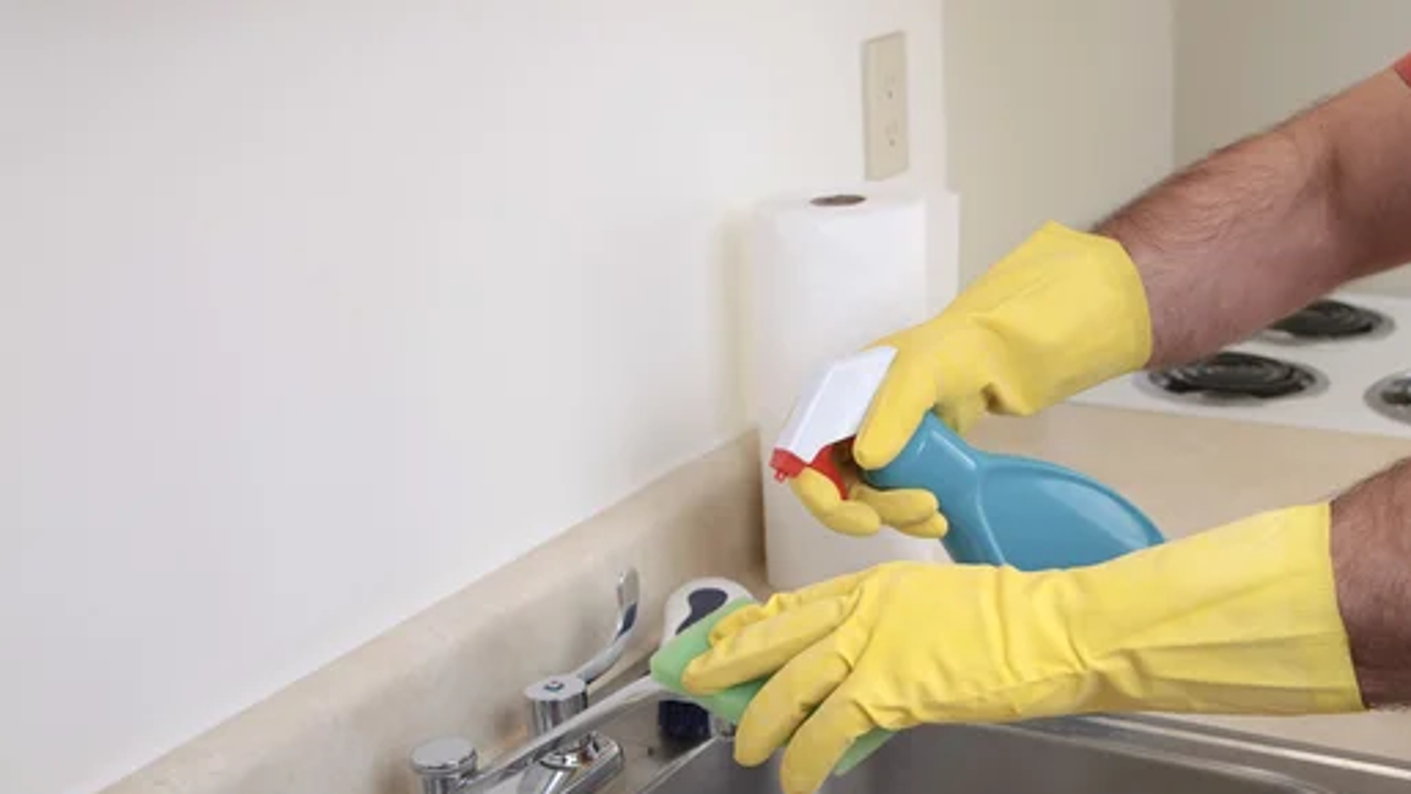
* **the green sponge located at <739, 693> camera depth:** 129 cm
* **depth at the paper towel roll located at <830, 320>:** 160 cm
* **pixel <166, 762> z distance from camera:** 132 cm
